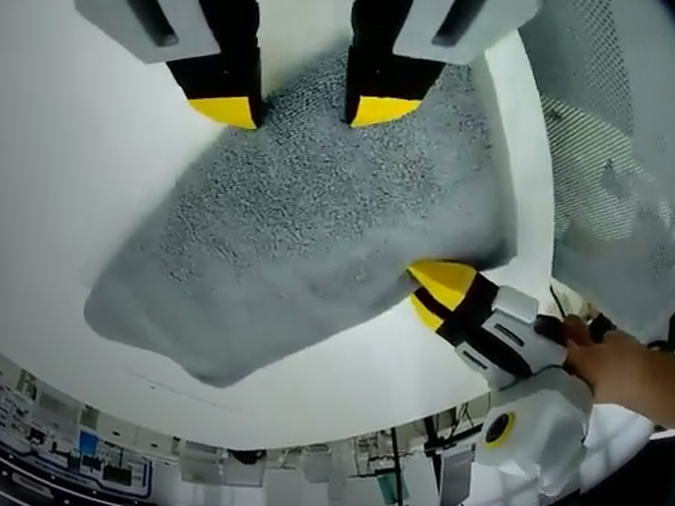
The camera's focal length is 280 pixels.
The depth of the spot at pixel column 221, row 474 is 1969 millimetres.
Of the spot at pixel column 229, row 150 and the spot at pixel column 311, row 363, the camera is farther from the spot at pixel column 311, row 363.
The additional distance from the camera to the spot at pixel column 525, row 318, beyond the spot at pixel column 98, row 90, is 55 millimetres.
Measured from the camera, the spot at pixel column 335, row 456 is 2938 millimetres away.
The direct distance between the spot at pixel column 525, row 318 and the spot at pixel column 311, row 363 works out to 252 millimetres.
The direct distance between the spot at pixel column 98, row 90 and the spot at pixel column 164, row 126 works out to 50 millimetres.
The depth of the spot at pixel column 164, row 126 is 119 millimetres.
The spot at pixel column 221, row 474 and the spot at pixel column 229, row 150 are 3111 millimetres apart.
